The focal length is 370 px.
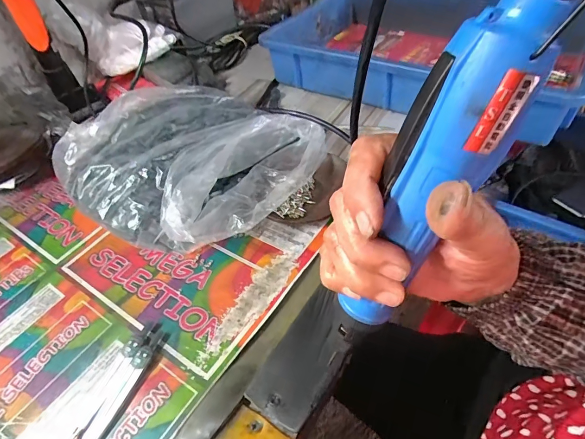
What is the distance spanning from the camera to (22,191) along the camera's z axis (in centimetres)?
49.1

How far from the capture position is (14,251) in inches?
16.21

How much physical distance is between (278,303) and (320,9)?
588 mm

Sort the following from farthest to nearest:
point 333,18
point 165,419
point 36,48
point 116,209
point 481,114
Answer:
point 333,18, point 36,48, point 116,209, point 165,419, point 481,114

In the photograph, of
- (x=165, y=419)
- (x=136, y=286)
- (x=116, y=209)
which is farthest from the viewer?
(x=116, y=209)

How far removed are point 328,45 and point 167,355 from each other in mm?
631

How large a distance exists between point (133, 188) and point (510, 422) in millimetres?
431

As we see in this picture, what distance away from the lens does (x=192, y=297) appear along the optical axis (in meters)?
0.346

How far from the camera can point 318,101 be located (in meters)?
0.563

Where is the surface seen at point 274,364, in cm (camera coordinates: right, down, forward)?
(-1.4, 11.1, 28.1)

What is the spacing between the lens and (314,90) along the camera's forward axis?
23.51 inches

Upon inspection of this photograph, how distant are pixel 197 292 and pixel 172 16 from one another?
1.834ft

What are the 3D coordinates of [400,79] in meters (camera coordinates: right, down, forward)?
(0.142, -0.184, 0.483)

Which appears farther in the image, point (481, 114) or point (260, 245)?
point (260, 245)

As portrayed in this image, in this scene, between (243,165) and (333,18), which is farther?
(333,18)

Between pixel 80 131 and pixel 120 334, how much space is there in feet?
0.864

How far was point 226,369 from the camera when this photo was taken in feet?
0.957

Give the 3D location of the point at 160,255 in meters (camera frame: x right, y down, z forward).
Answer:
(-0.139, 0.038, 0.385)

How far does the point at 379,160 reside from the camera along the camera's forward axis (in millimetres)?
164

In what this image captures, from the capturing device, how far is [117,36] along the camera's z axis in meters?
0.608

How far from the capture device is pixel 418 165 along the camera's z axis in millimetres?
151

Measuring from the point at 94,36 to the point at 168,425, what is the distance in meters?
0.607

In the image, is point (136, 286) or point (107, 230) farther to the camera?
point (107, 230)
